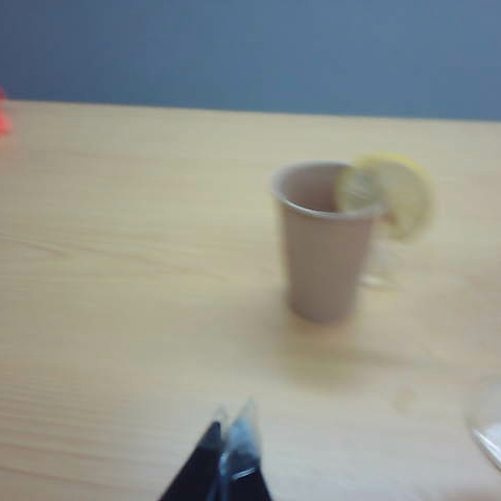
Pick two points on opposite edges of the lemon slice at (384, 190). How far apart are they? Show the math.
True span ≈ 5.9 cm
Endpoints: (345, 169), (430, 214)
Apparent span = √((430 - 345)² + (214 - 169)²) = 96 px
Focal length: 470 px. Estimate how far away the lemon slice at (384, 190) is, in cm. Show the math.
Depth = focal length · true span / apparent span = 470 · 5.9 / 96 = 28.9 cm
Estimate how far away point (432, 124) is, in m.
0.66
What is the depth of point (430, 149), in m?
0.59
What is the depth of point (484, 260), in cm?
39.6
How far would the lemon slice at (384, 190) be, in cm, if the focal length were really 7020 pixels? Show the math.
Depth = focal length · true span / apparent span = 7020 · 5.9 / 96 = 431.4 cm
